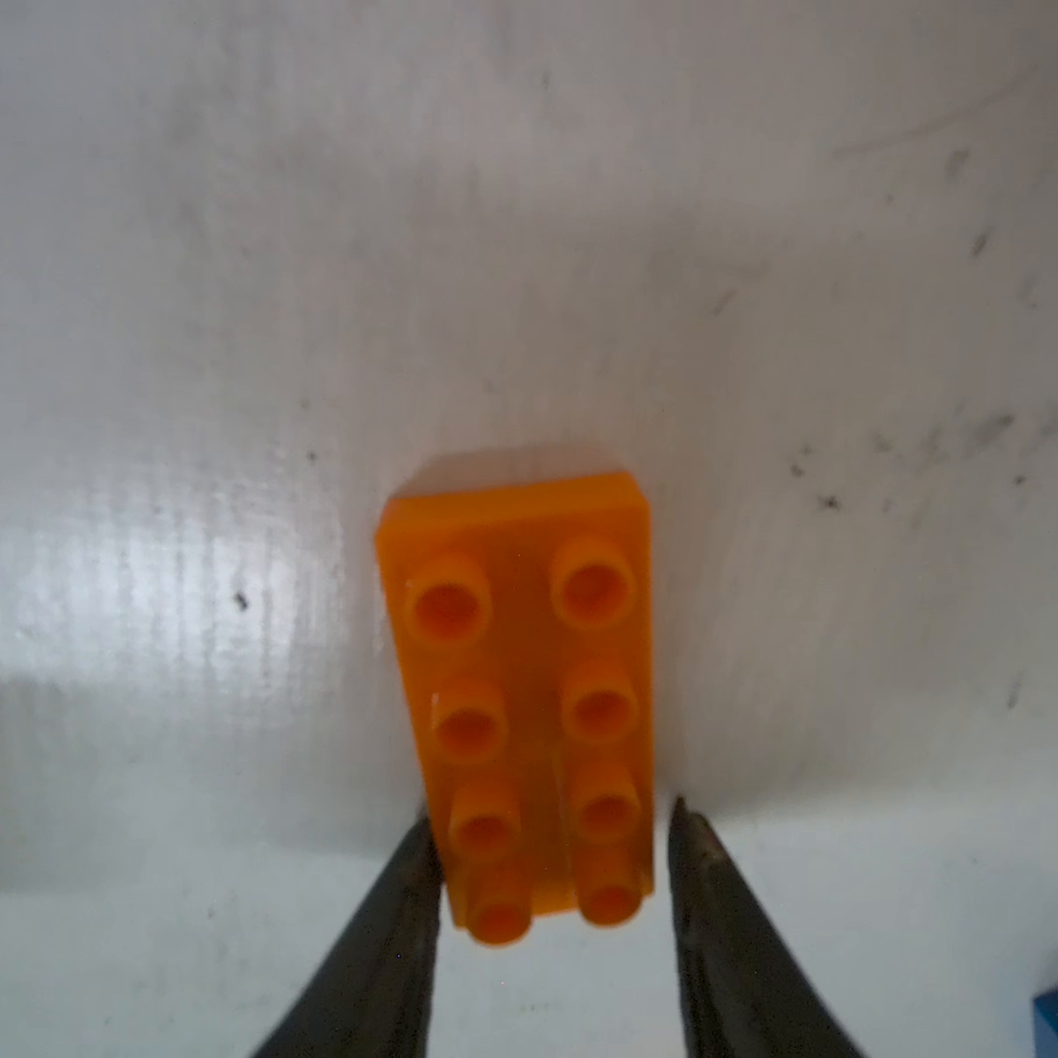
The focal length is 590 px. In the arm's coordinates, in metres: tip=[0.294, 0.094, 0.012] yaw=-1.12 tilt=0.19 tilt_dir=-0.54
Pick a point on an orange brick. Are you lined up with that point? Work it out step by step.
Orange brick: pixel (513, 570)
Going straight down, the gripper lands at: (545, 859)
Gap right in the picture ≈ -0.005 m
Gap up in the picture ≈ 0.050 m
Picture right, in the arm's axes = (cos(yaw), sin(yaw)) = (cos(-1.12), sin(-1.12)) = (0.436, -0.900)
Picture up, in the arm's axes = (-sin(yaw), cos(yaw)) = (0.900, 0.436)
Move = gap right · picture right + gap up · picture up = -0.005 · (0.436, -0.900) + 0.050 · (0.900, 0.436) = (0.043, 0.026) m
Target = tip + move = (0.294, 0.094) + (0.043, 0.026) = (0.337, 0.120) m
Distance to move = √(0.043² + 0.026²) = 0.050 m
Lined up (within 0.02 m)? 0.050 ≥ 0.02, so no
